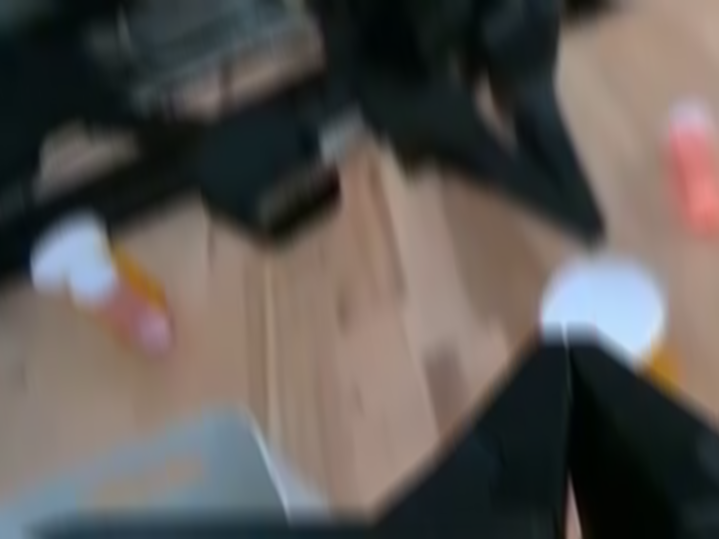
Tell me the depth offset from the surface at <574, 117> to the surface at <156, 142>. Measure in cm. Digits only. 10.6
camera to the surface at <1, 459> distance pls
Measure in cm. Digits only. 48.1
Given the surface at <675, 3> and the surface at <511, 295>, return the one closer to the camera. surface at <511, 295>
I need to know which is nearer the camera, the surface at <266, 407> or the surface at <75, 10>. surface at <266, 407>
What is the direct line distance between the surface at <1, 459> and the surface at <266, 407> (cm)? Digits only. 18.1
